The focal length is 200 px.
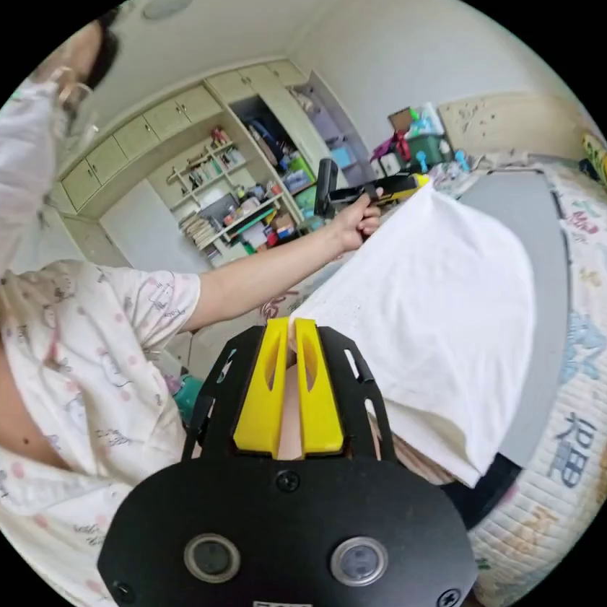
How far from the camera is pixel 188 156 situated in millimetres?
2826

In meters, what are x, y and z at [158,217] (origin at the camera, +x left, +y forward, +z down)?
(2.530, 2.934, -1.613)

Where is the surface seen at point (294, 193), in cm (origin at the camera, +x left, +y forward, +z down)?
(11.9, 307.5, -178.6)

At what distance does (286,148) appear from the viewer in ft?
9.638

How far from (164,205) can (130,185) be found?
0.809 m

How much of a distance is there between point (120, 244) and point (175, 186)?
1.458 meters

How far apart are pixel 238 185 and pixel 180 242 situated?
144.3 cm

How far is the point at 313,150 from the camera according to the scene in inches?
114.92

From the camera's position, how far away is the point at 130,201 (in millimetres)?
2644

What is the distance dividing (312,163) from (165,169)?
2582 mm

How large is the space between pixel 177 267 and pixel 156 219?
0.976 metres

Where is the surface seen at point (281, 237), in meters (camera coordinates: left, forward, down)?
(0.355, 3.260, -1.091)

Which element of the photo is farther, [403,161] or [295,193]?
[295,193]

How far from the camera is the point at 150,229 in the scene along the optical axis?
9.587ft

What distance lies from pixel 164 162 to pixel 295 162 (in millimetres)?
2351

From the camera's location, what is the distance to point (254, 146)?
8.608ft

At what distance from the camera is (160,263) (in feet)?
10.236

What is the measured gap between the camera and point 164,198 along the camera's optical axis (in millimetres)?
2904

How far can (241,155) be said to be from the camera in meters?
3.026

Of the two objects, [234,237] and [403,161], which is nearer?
[403,161]

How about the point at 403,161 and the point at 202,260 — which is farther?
the point at 202,260
